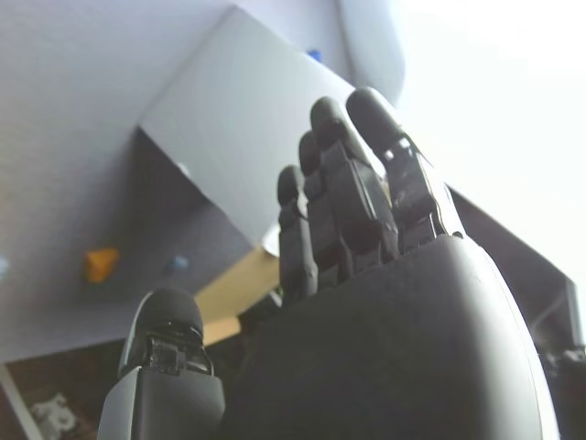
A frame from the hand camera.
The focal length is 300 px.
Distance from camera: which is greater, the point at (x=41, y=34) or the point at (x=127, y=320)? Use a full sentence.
Ranking the point at (x=41, y=34) and the point at (x=127, y=320) by depth, the farther comes out as the point at (x=127, y=320).
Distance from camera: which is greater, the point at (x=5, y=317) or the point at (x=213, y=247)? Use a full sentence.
Ranking the point at (x=5, y=317) and the point at (x=213, y=247) by depth, the farther comes out as the point at (x=213, y=247).
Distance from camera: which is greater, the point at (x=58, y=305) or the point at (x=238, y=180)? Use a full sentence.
Ranking the point at (x=58, y=305) and the point at (x=238, y=180) by depth, the farther comes out as the point at (x=58, y=305).
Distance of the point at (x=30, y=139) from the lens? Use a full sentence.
The point at (x=30, y=139) is at a depth of 22.6 cm.
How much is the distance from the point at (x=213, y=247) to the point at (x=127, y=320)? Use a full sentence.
Between the point at (x=213, y=247) and the point at (x=127, y=320), the distance is 18.4 cm.
